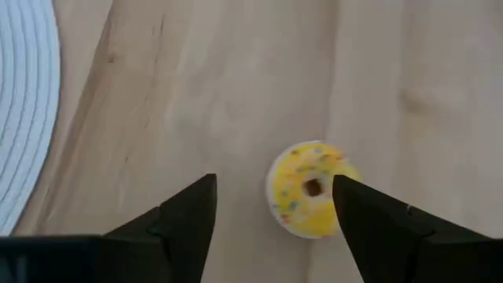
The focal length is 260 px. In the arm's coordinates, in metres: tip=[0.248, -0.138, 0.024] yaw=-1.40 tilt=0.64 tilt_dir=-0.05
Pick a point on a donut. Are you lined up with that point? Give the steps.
Donut: at (308, 164)
Going straight down, the gripper lands at: (267, 192)
Error right in the picture ~ 0.022 m
Error up in the picture ~ 0.015 m
Picture right, in the arm's axes = (cos(yaw), sin(yaw)) = (cos(-1.40), sin(-1.40)) = (0.170, -0.985)
Picture up, in the arm's axes = (-sin(yaw), cos(yaw)) = (0.985, 0.170)
Move = error right * picture right + error up * picture up = 0.022 * (0.170, -0.985) + 0.015 * (0.985, 0.170) = (0.019, -0.019) m
Goal = tip + move = (0.248, -0.138) + (0.019, -0.019) = (0.267, -0.157) m
Length of the move = sqrt(0.019**2 + (-0.019)**2) = 0.027 m
Lined up (within 0.02 m)? 0.027 >= 0.02, so no
